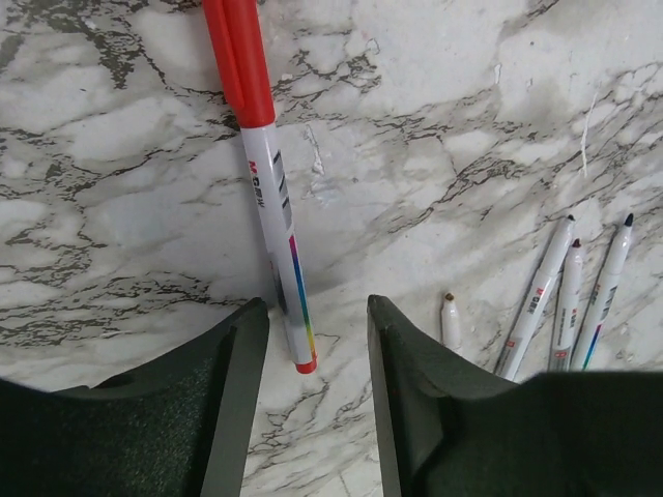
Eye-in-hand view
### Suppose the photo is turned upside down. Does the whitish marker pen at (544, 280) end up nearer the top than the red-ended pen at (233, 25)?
yes

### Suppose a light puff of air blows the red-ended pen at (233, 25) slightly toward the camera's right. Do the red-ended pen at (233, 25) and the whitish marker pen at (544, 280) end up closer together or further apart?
closer together

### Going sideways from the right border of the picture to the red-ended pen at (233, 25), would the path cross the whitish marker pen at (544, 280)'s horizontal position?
yes

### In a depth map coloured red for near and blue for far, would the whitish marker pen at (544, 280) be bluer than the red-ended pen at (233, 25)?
yes

